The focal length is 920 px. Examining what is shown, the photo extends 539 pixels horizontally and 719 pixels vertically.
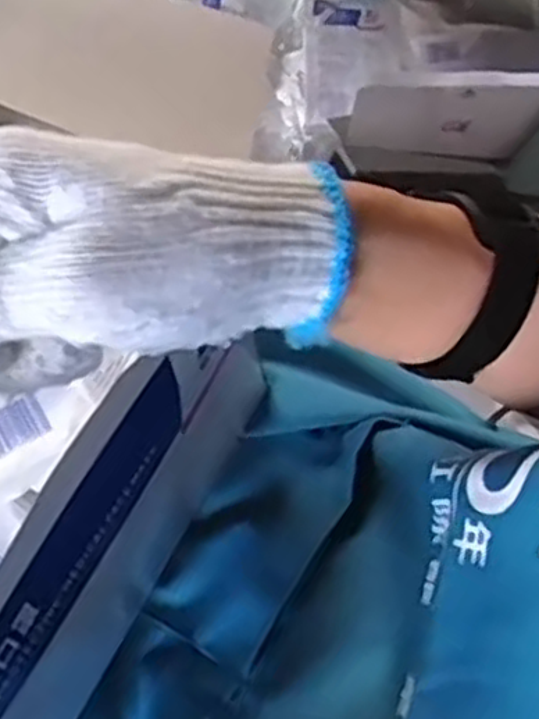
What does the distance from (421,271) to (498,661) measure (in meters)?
0.126

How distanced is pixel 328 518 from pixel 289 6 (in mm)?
961

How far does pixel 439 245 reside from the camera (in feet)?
1.011

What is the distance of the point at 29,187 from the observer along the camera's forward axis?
0.251 m

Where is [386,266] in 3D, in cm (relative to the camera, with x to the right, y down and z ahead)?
(3.8, -3.1, 30.1)

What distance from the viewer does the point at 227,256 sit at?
0.850ft

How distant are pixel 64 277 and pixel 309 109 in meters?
1.011

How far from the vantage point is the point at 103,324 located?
25.3cm

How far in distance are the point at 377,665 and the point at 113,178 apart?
0.723 feet

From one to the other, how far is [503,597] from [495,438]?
0.148 metres

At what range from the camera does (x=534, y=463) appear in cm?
31.8

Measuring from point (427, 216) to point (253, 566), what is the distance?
22.2cm

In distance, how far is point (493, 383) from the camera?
1.204 feet

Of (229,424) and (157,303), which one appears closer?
(157,303)

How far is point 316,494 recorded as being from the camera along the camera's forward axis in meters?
0.467

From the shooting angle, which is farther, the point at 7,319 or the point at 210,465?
the point at 210,465

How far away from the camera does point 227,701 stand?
407 millimetres

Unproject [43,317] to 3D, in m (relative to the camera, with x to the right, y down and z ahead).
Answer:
(-0.062, -0.012, 0.252)

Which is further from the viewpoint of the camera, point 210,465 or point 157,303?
point 210,465

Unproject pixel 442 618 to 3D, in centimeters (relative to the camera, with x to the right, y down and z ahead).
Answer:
(5.9, 8.7, 33.0)

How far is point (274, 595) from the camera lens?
43.5 centimetres
